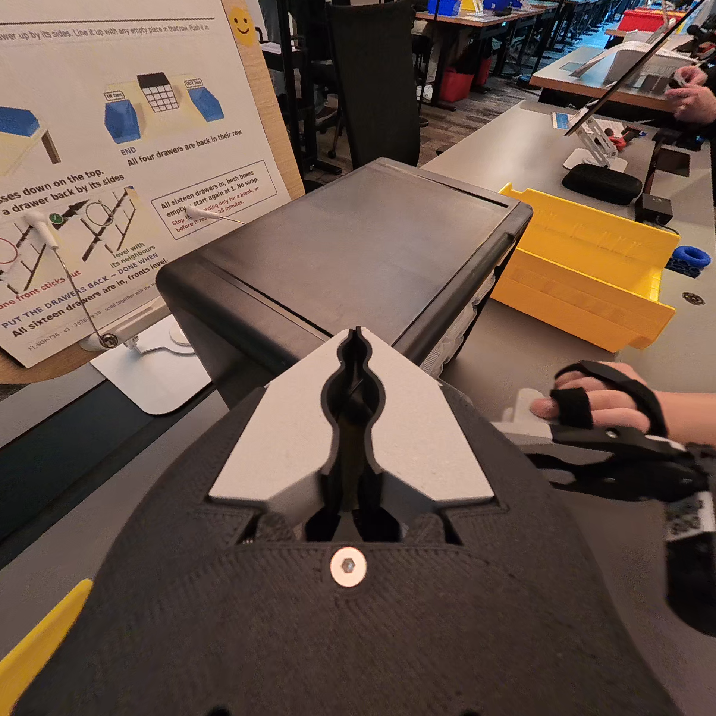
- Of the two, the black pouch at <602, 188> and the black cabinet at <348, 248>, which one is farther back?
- The black pouch
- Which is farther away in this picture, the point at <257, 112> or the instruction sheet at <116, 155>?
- The point at <257, 112>
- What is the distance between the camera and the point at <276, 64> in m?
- 1.727 m
